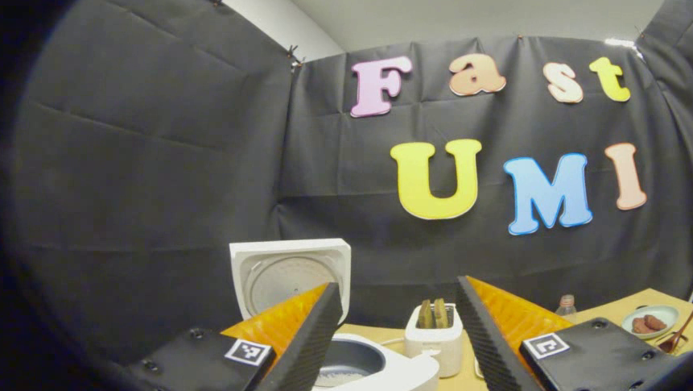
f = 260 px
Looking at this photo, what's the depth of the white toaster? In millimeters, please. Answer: Approximately 438 mm
